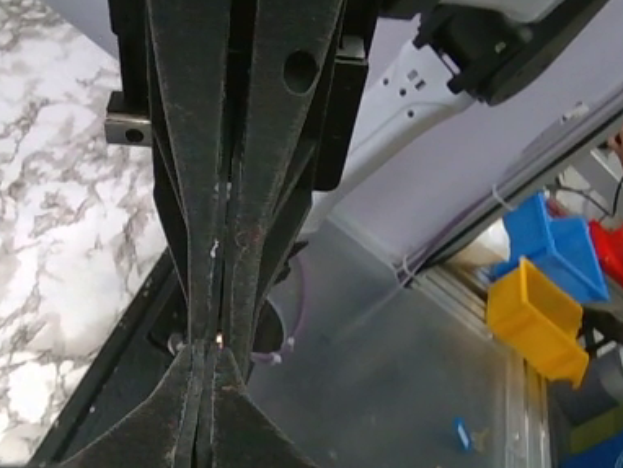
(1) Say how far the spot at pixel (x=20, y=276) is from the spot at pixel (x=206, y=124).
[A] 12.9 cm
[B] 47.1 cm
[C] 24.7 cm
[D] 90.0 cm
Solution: B
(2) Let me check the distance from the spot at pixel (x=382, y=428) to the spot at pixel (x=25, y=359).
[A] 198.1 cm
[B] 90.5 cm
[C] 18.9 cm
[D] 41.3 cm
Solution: D
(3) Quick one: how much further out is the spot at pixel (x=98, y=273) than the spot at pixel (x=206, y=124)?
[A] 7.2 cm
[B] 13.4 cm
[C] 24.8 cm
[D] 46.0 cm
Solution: D
